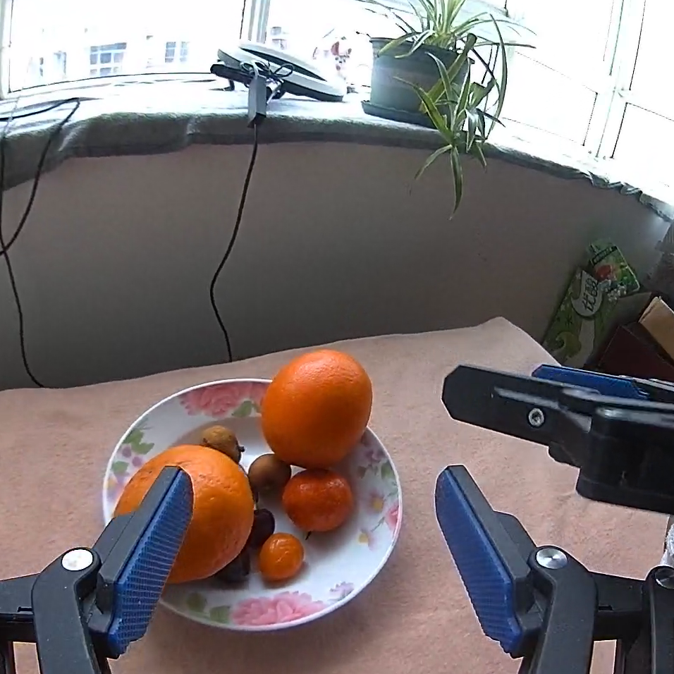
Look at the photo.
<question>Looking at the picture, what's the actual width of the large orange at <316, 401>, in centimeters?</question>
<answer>6.2 centimetres</answer>
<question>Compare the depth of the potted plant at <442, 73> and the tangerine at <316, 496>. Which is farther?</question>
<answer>The potted plant</answer>
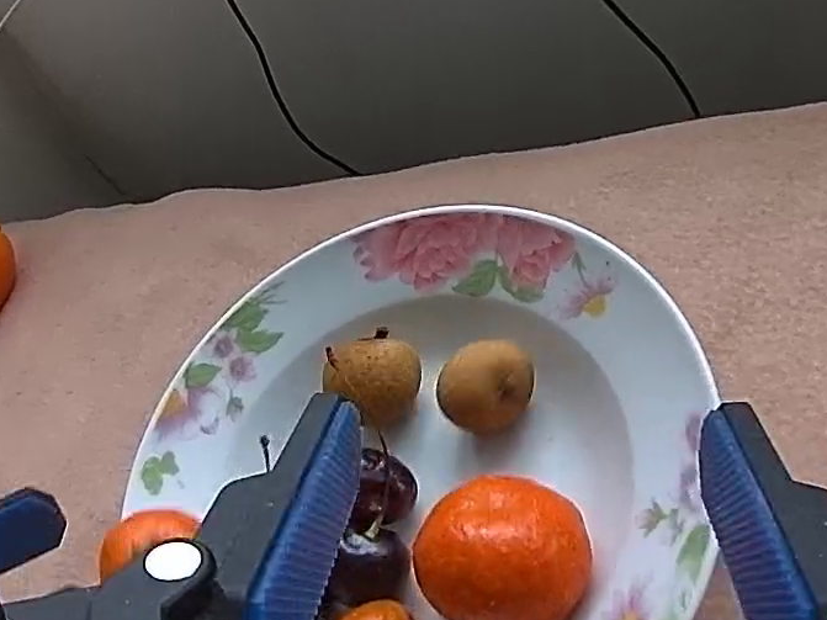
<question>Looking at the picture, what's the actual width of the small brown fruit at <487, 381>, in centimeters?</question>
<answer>2.8 centimetres</answer>
